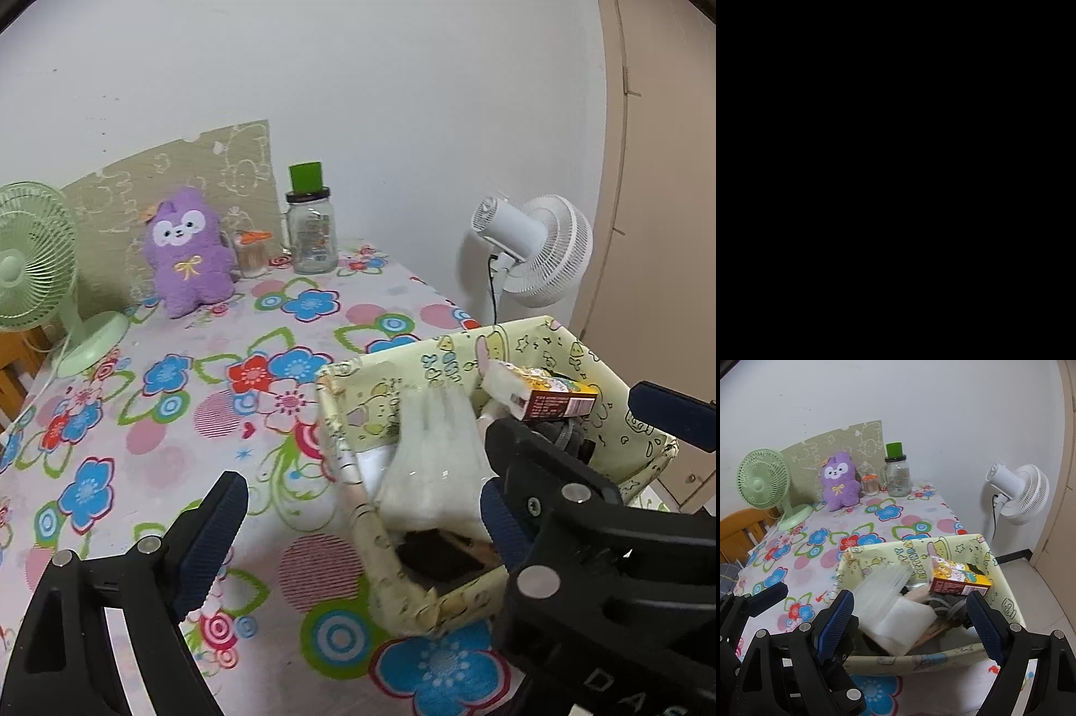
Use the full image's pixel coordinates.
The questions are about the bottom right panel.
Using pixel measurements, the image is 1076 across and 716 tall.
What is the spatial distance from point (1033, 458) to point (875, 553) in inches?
38.36

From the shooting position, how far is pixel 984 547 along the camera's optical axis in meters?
0.20

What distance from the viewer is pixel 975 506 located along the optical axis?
79.8 centimetres

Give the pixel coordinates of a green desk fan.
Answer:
(765, 483)

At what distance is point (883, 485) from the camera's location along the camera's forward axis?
679 mm

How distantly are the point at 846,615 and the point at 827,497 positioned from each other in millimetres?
543

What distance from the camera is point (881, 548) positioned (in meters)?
0.23

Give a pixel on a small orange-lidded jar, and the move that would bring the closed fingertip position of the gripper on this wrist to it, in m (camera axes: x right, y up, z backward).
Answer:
(870, 484), offset (-0.114, 0.241, -0.475)

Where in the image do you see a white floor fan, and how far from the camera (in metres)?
(1017, 494), 0.546 metres

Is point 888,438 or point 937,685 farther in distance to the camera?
point 888,438

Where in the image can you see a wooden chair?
(733, 532)

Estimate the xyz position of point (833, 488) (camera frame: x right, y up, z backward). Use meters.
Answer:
(-0.226, 0.175, -0.544)

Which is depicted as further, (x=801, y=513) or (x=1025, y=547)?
(x=1025, y=547)

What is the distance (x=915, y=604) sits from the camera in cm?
17.6

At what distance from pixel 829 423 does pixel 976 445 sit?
61.7cm

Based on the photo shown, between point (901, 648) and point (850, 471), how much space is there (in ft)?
1.88

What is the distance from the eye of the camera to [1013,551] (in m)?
1.07

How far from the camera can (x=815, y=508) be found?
63.6 cm

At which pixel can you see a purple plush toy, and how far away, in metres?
(839, 483), 0.544 metres

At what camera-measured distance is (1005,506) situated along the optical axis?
0.62 meters

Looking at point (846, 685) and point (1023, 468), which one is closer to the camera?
point (846, 685)

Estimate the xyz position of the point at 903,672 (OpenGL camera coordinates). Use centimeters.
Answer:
(0.2, -11.2, -10.8)

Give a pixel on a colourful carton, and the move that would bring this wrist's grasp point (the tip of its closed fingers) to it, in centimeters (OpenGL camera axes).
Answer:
[957, 579], offset (5.5, -0.1, -4.5)
